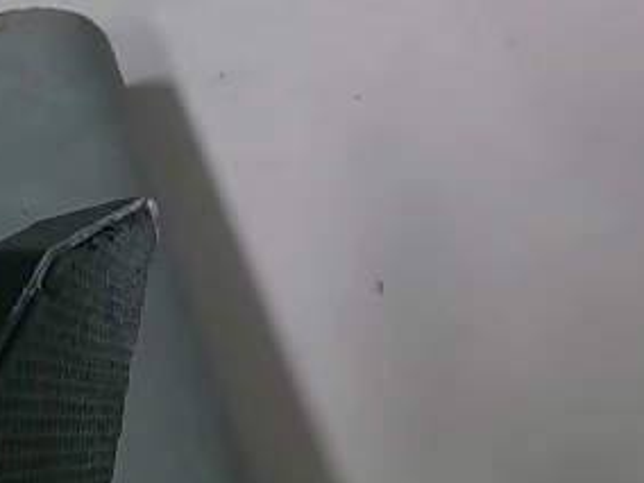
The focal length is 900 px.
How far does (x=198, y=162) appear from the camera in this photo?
0.23 metres

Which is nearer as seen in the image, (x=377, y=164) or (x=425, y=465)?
(x=425, y=465)

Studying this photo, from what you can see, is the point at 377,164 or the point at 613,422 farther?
the point at 377,164

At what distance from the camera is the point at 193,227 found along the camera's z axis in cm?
21.4

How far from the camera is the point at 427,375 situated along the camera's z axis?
0.18 meters

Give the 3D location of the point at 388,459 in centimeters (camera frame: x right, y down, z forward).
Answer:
(1.3, 4.1, 17.2)

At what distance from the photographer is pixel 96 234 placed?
0.09 metres

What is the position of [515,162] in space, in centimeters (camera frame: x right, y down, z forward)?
(4.7, -1.9, 21.4)

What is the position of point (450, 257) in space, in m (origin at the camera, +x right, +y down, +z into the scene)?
(0.029, 0.003, 0.201)

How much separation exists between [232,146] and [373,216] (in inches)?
1.69

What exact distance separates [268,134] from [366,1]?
0.06 meters

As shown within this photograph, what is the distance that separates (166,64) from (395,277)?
3.80 inches

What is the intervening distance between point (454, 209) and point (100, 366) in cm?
13.3

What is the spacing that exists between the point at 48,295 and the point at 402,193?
0.476 feet

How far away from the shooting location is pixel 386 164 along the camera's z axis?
0.22 metres

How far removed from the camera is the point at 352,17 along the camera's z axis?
0.26 metres

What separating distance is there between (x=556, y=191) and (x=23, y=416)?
16.0 cm

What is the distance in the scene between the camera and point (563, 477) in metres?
0.17

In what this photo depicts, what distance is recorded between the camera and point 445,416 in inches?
6.95

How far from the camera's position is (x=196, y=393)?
0.17 metres
